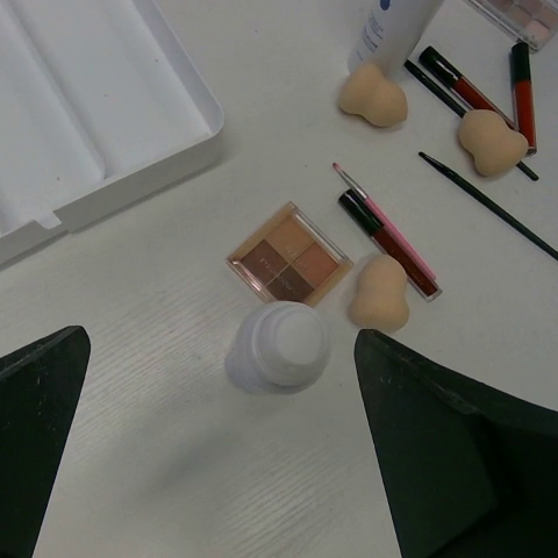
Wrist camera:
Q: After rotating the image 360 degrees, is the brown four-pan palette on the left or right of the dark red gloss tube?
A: Left
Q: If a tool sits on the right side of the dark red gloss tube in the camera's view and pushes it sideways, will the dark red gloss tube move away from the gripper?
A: No
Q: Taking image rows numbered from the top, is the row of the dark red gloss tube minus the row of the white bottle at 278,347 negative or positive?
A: Negative
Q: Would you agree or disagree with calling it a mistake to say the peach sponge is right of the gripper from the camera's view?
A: Disagree
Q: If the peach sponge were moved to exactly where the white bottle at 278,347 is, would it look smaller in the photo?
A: No
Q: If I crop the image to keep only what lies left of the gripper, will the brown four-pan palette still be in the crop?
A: No
